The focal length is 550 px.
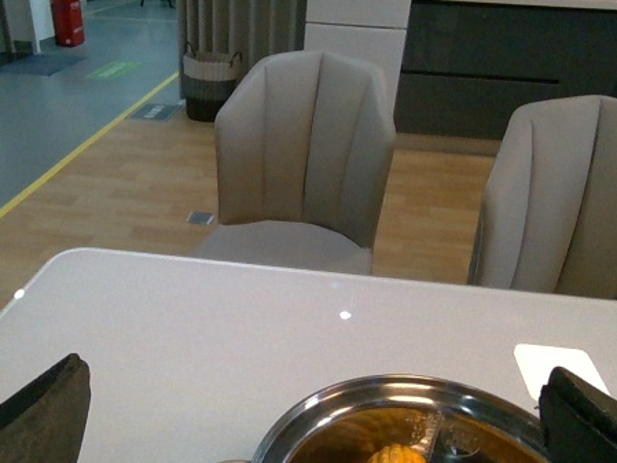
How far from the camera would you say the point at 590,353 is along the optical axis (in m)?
0.687

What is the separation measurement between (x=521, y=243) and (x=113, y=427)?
0.876m

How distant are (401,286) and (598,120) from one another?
586 millimetres

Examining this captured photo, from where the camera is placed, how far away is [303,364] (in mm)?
630

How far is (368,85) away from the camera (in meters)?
1.269

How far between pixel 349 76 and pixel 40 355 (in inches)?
36.72

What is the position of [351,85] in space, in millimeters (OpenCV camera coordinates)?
(95, -332, 1290)

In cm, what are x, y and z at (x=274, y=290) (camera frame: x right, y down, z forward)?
(-4.9, 8.3, 76.5)

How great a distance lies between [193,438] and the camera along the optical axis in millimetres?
516

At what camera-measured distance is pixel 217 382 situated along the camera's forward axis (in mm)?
592

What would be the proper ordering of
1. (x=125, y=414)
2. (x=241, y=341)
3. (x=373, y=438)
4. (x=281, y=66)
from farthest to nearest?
(x=281, y=66) > (x=241, y=341) > (x=125, y=414) > (x=373, y=438)

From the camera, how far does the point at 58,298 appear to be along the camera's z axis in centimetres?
71.0

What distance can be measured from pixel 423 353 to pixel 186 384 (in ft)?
0.933

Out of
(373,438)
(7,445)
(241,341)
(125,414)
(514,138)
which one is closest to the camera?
(7,445)

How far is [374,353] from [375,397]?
0.273 metres

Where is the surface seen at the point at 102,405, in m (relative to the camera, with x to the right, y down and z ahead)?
(-0.215, 0.182, 0.546)

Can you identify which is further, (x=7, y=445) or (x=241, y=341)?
(x=241, y=341)

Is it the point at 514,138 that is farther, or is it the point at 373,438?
the point at 514,138

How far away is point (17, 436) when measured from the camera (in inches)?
2.80

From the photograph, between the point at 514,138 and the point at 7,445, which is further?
the point at 514,138

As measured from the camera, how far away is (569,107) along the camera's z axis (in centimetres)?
107.8

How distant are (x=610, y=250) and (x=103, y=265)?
0.961 meters

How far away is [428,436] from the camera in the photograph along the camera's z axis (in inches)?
15.54
